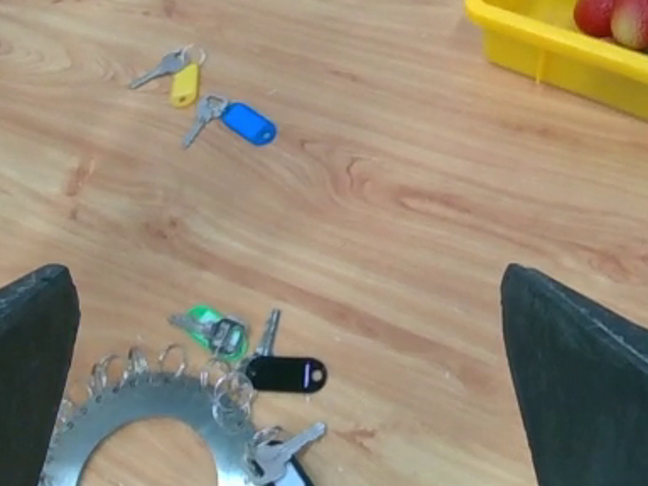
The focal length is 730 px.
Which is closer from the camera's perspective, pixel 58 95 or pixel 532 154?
pixel 532 154

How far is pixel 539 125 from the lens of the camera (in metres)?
0.502

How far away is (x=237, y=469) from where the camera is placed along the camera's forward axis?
41.5 cm

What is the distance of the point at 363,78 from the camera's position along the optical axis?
545mm

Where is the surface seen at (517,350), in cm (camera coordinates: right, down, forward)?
(3.6, 2.0, 14.1)

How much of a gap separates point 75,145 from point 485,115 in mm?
311

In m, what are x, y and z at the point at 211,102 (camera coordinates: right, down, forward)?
(-0.087, -0.109, 0.552)

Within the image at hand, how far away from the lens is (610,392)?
10.1cm

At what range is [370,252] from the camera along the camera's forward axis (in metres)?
0.474

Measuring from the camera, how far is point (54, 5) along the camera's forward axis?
638 mm

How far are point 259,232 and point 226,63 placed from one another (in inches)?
6.36

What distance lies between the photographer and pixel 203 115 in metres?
0.547

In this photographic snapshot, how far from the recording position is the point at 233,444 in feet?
1.387

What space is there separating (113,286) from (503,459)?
269 millimetres

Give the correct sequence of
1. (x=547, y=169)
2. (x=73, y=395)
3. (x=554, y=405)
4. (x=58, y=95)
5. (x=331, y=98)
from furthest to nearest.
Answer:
(x=58, y=95) → (x=331, y=98) → (x=547, y=169) → (x=73, y=395) → (x=554, y=405)

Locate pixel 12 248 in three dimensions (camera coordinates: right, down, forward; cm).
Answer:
(-22.6, 0.4, 51.5)

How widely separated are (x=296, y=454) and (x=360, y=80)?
27.7 cm

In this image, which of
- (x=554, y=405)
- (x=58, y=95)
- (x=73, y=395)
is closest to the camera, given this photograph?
(x=554, y=405)

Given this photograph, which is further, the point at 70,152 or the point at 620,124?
the point at 70,152

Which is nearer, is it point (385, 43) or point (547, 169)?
point (547, 169)

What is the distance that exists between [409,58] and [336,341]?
0.231 meters

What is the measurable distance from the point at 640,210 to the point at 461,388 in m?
0.163

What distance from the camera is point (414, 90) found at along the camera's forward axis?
53.2 centimetres
